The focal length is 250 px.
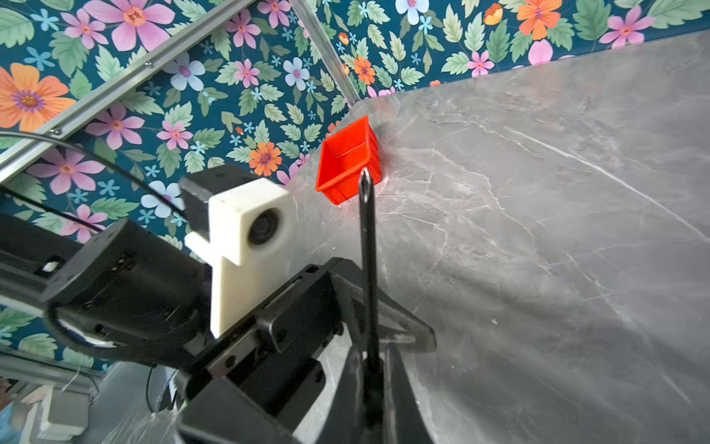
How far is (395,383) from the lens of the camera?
0.235 ft

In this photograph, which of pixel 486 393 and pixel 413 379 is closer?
pixel 486 393

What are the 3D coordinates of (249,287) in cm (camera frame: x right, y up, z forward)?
(-6.5, -3.7, 13.4)

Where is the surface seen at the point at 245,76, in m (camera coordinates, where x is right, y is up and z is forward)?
(-0.343, 0.356, 0.684)

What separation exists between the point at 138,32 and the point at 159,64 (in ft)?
0.21

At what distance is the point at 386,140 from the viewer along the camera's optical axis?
0.60 m

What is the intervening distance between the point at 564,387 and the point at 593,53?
50.9 cm

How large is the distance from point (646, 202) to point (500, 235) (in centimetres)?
13.3

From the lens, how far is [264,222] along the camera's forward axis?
0.12 metres

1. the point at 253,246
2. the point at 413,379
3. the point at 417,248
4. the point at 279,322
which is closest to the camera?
the point at 253,246

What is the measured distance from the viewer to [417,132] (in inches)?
21.47

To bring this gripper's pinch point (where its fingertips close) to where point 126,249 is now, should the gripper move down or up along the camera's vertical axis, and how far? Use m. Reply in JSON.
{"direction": "up", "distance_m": 0.030}

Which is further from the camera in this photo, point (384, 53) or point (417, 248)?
point (384, 53)

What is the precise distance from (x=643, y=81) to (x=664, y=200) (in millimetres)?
195

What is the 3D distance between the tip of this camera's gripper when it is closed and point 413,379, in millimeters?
203

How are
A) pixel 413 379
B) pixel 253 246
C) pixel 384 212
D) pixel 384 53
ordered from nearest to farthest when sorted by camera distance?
pixel 253 246 < pixel 413 379 < pixel 384 212 < pixel 384 53

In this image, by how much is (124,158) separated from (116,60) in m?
0.19

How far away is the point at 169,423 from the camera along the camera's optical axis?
399 millimetres

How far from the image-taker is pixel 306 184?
67.7 centimetres

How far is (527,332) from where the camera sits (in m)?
0.23

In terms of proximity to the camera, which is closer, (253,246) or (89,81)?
(253,246)

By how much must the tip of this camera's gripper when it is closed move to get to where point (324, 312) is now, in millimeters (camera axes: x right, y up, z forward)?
(-29, -11, 70)

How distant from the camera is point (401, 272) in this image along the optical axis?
0.34 metres

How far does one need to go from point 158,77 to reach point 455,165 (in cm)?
68.1

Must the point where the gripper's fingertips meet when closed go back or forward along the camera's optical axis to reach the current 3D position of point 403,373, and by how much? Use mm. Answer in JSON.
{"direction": "back", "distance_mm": 18}

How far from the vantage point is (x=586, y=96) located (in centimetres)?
36.4

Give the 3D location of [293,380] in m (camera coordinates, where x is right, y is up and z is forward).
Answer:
(-0.049, -0.099, 0.157)
